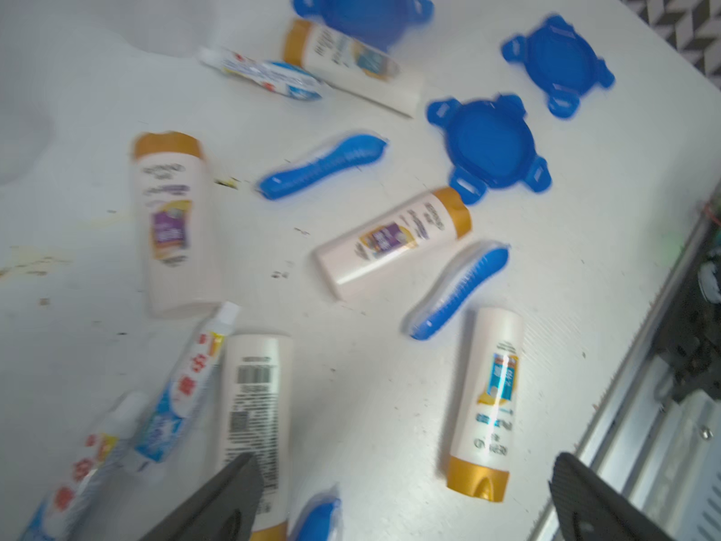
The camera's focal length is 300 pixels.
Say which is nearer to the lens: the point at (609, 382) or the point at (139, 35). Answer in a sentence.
Checking the point at (609, 382) against the point at (139, 35), the one with less depth is the point at (609, 382).

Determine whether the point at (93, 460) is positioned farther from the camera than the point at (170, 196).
no

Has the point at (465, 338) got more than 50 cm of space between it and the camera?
no

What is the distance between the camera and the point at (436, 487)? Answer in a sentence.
Along the camera's viewing axis, the point at (436, 487) is 19.6 cm out.

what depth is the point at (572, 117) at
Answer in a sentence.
The point at (572, 117) appears at a camera distance of 30.7 cm.

